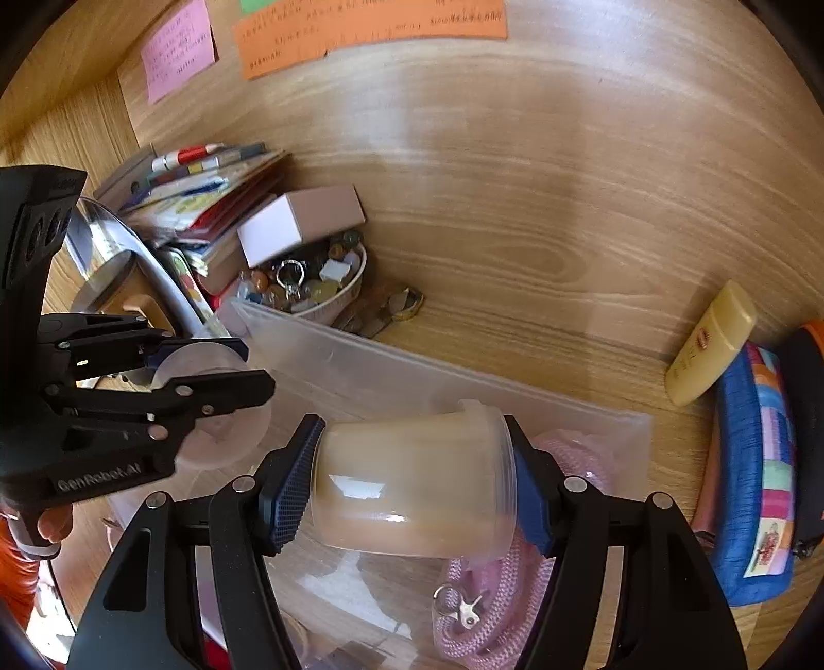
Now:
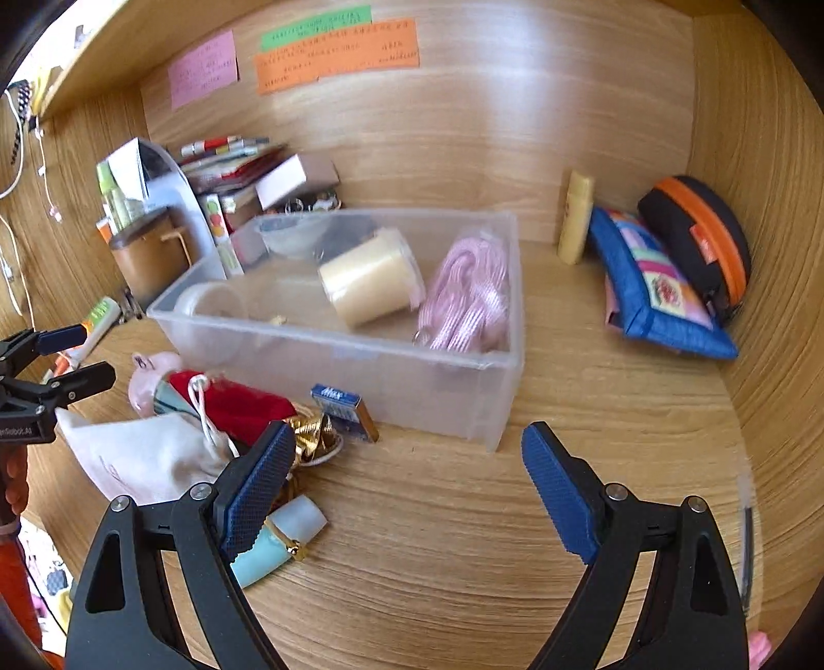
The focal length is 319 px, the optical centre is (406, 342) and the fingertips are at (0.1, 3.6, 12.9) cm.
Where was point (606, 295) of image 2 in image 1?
[705, 484]
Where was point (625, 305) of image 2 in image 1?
[721, 569]
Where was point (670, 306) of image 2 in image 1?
[761, 567]
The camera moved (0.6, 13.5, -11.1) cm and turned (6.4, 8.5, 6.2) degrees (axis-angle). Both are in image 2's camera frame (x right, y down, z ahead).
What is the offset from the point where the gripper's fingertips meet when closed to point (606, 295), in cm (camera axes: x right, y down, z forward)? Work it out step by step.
In image 1: (705, 484)
Lens distortion: too large to triangulate
Estimated depth ~ 25.9 cm
Right of the camera ~ 19.1 cm
Down from the camera ~ -4.5 cm
From the fingertips = (right, down, depth) - fingertips = (19.1, -4.5, 25.9) - (0.1, 3.6, 12.9) = (19.0, -8.1, 13.0) cm
Between the fingers? no
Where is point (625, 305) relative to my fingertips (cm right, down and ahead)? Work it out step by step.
In image 1: (721, 569)
Lens distortion: too large to triangulate
Estimated depth ~ 19.1 cm
Right of the camera ~ 15.9 cm
Down from the camera ~ -2.7 cm
From the fingertips = (right, down, depth) - fingertips = (15.9, -2.7, 19.1) - (0.1, 3.6, 12.9) = (15.8, -6.3, 6.2) cm
Between the fingers? no
